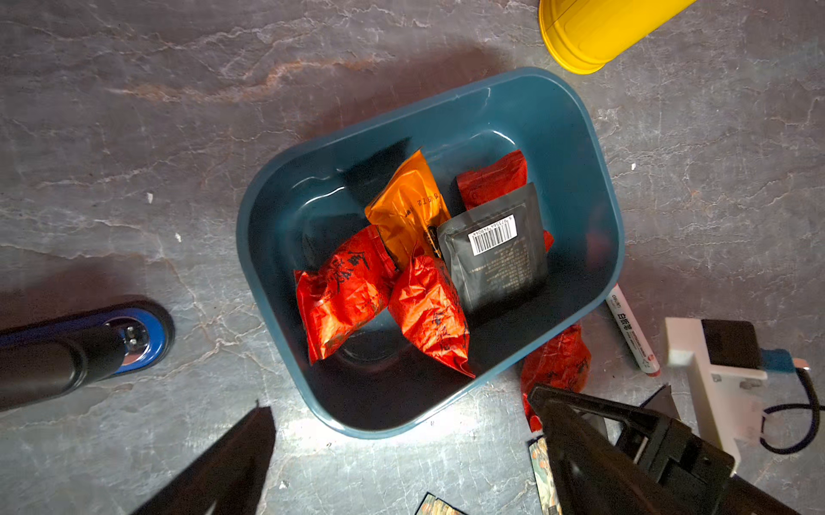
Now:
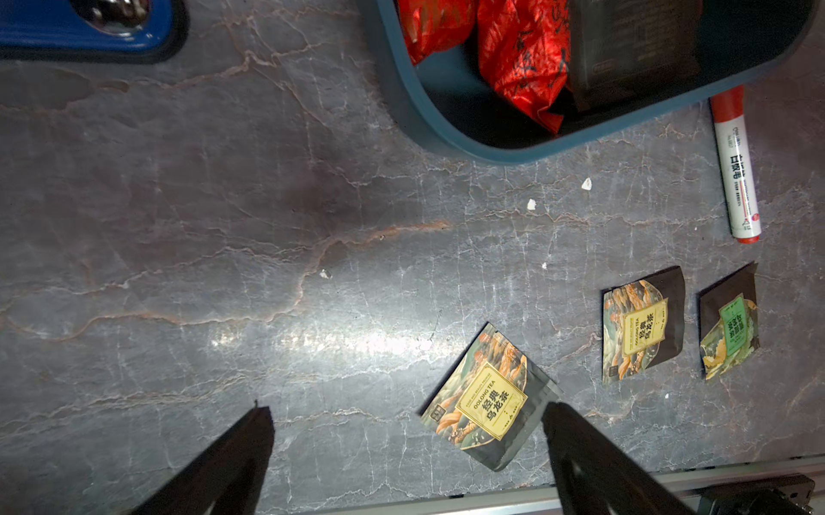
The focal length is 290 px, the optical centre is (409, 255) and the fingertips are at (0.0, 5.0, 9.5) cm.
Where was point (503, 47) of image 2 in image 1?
[423, 322]
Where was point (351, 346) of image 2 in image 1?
out of view
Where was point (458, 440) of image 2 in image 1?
out of view
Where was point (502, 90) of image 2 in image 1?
[428, 352]
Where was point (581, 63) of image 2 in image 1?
[467, 301]
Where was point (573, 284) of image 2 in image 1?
[500, 443]
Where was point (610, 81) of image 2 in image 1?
[491, 309]
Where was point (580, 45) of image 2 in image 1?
[465, 294]
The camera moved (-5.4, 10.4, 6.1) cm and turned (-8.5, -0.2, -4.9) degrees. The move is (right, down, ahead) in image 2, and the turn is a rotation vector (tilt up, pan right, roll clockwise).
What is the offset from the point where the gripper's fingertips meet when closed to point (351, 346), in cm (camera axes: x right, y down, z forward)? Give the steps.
In image 1: out of view, so can't triangulate
Estimated depth ~ 18.1 cm
Right of the camera ~ -3.6 cm
Down from the camera ~ 5.3 cm
From the fingertips = (right, down, depth) - fingertips = (-3.6, 5.3, 18.1) - (0.0, 5.0, 9.5) = (-3.6, 0.3, 8.6) cm
Would closing now pinch that exact spot? no
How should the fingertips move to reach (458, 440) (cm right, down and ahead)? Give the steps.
In image 1: out of view, so can't triangulate
Estimated depth ~ 21.1 cm
Right of the camera ~ 3.6 cm
Down from the camera ~ 12.6 cm
From the fingertips = (right, down, depth) - fingertips = (3.6, 12.6, 21.1) - (0.0, 5.0, 9.5) = (3.6, 7.6, 11.6) cm
Would closing now pinch that exact spot? no
